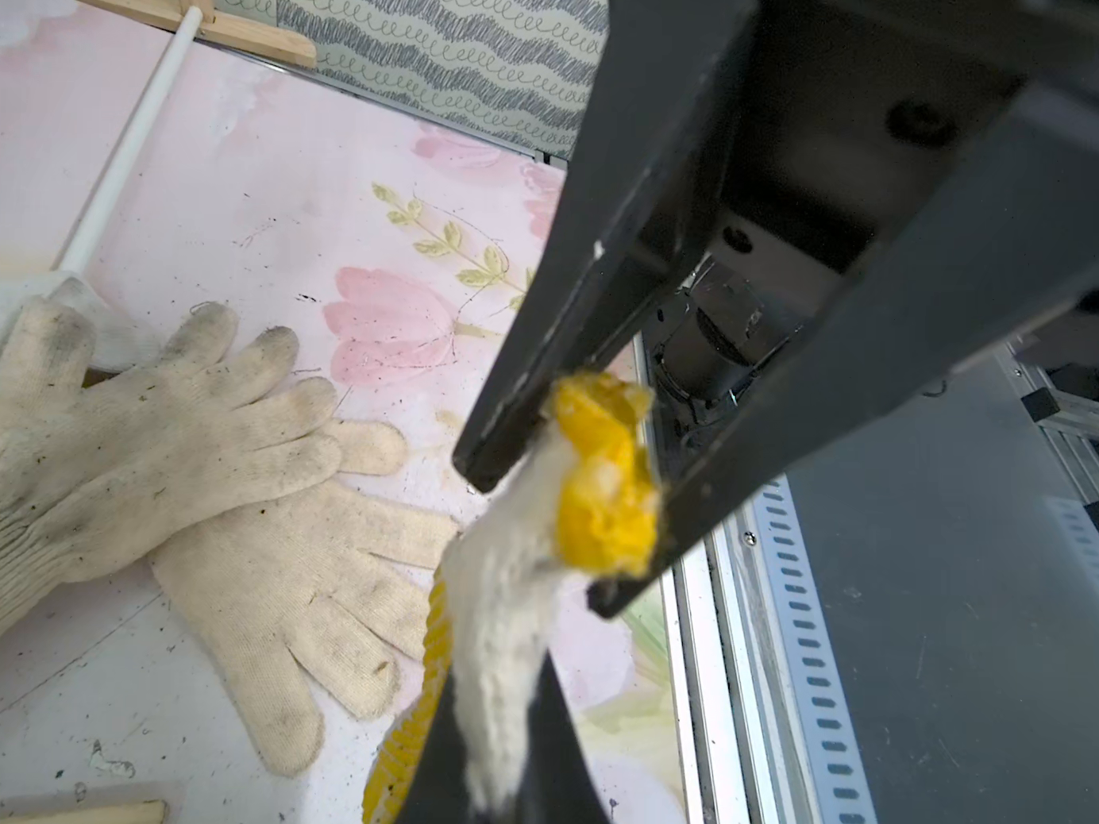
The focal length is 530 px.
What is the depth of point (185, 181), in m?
0.414
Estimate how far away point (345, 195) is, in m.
0.460
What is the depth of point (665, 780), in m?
0.302
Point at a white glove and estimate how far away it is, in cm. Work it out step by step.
Location: (77, 474)
Opposite edges: (8, 341), (127, 563)
Span in pixels = √((127 − 8)² + (563 − 341)²) = 252 px
Actual span ≈ 11.9 cm
Distance = focal length × actual span ÷ span in pixels = 530 × 11.9 ÷ 252 = 25.0 cm
